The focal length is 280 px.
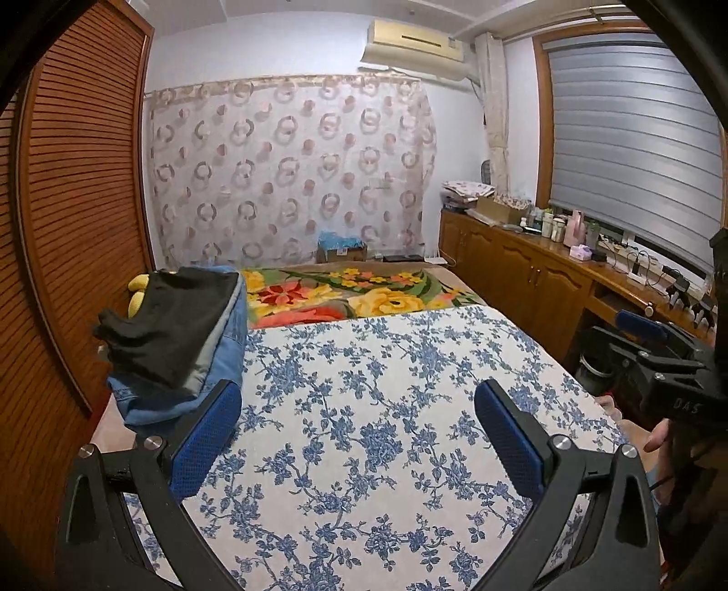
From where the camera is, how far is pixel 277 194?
1861 millimetres

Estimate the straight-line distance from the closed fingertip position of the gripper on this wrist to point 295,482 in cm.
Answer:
18.9

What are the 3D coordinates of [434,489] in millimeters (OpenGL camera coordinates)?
(77, -185, -231)

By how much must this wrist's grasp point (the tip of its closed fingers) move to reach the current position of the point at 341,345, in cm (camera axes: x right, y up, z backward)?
(-2.6, -2.9, -31.6)

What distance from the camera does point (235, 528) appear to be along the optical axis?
0.590ft

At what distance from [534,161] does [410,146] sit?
3.121 feet

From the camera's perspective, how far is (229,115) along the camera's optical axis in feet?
4.91

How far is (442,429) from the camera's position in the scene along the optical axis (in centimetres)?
30.0

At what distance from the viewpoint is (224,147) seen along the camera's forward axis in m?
1.59

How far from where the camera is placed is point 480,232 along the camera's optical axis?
5.782 ft

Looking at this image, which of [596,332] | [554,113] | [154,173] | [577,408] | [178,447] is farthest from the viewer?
[154,173]

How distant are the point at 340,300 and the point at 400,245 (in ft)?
4.02

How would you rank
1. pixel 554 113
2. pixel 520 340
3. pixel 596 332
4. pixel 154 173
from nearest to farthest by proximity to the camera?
pixel 520 340, pixel 596 332, pixel 554 113, pixel 154 173

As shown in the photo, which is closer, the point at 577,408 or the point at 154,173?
the point at 577,408

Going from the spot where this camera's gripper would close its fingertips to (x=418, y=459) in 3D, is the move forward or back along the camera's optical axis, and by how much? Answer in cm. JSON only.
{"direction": "forward", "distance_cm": 13.4}

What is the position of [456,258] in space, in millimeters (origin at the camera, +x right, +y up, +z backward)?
(782, 372, -2103)

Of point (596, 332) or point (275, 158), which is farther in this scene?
point (275, 158)

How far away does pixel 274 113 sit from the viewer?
1586 millimetres

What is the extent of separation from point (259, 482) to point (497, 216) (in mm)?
1915

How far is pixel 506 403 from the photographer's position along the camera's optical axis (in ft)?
0.28

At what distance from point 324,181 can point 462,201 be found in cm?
103.5

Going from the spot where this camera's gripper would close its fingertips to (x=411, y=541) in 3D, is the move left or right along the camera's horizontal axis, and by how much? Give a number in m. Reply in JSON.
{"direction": "right", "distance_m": 0.049}

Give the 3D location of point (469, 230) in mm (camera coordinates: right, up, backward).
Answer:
(816, 544, -1878)

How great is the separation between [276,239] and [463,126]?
180.9 centimetres

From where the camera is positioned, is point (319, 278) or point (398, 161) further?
point (398, 161)

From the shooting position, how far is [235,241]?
75.79 inches

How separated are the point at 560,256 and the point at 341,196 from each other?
5.025 feet
